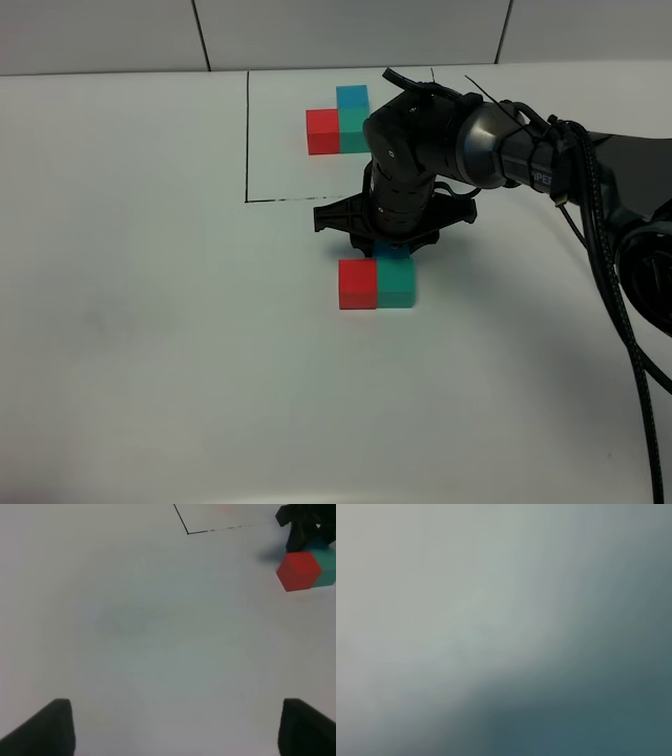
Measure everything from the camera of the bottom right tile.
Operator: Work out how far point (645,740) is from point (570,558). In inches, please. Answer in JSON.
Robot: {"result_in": 1.4}
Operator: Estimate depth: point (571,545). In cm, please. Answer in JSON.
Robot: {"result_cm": 12.9}
